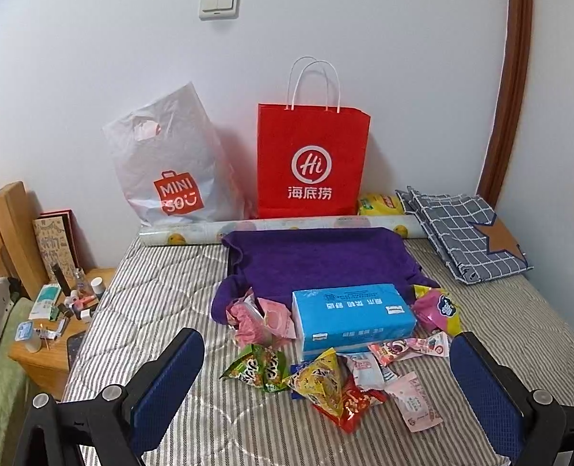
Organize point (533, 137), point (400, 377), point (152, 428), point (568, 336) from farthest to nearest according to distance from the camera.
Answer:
1. point (533, 137)
2. point (568, 336)
3. point (400, 377)
4. point (152, 428)

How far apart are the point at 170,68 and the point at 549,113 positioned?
37.54 inches

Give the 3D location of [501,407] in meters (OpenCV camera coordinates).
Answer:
(0.059, 0.050, 0.056)

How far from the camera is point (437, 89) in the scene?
0.633 meters

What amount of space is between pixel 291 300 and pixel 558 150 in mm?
744

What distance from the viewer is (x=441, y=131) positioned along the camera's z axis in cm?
69.5

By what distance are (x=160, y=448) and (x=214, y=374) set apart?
0.123 m

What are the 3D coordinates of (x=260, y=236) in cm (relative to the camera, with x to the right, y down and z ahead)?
(-5.3, 0.7, 59.1)

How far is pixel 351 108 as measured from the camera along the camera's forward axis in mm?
652

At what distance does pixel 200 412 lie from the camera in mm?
286

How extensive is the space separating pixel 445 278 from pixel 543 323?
0.775ft

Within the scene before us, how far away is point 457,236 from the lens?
0.599 metres

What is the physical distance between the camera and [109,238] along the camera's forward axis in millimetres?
765

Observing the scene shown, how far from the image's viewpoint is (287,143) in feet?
1.913

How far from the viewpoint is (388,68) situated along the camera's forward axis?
1.984 ft

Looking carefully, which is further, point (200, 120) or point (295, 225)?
point (295, 225)

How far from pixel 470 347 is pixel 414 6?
30.76 inches

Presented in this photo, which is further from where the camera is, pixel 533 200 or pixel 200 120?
pixel 533 200

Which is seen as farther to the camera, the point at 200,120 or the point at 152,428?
the point at 200,120

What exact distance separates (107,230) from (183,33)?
566 millimetres

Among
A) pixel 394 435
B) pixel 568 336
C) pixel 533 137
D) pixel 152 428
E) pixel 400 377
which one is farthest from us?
pixel 533 137

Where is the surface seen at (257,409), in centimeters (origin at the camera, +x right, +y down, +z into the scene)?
(-4.0, 20.2, 29.5)

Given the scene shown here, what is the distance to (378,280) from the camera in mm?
507
